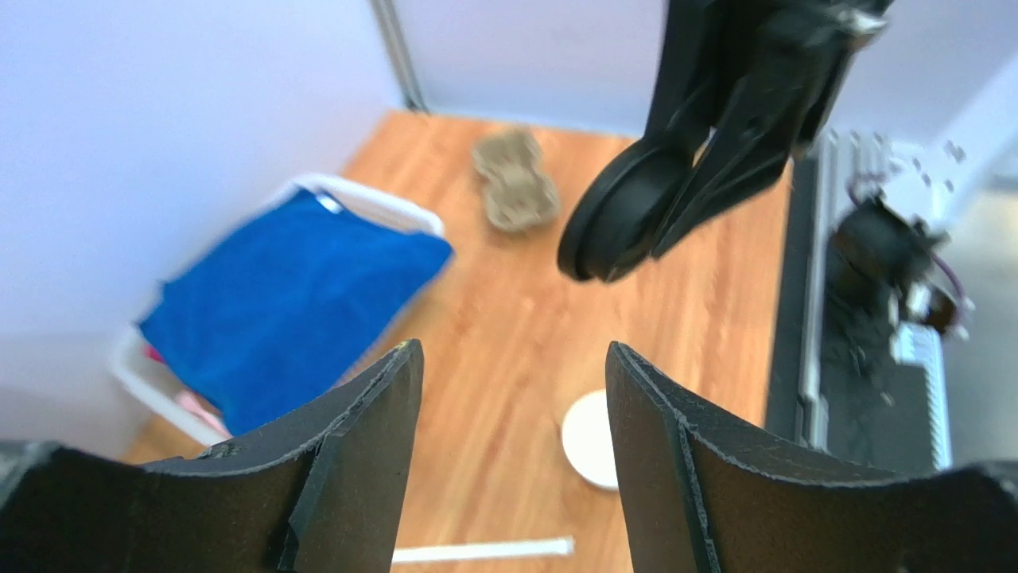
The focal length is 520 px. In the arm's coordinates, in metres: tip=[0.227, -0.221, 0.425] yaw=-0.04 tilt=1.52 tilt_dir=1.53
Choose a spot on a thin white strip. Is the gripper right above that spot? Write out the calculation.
Thin white strip: at (545, 547)
Spot straight below the gripper: below the picture
Error right in the picture ≈ -0.035 m
Error up in the picture ≈ 0.029 m
Picture right, in the arm's axes = (cos(yaw), sin(yaw)) = (cos(-0.04), sin(-0.04)) = (0.999, -0.040)
Picture up, in the arm's axes = (-sin(yaw), cos(yaw)) = (0.040, 0.999)
Move = error right · picture right + error up · picture up = -0.035 · (0.999, -0.040) + 0.029 · (0.040, 0.999) = (-0.034, 0.030) m
New position = tip + move = (0.227, -0.221) + (-0.034, 0.030) = (0.193, -0.191) m
Length of the move = √((-0.034)² + 0.030²) = 0.045 m
Lined up (within 0.02 m)? 0.045 ≥ 0.02, so no
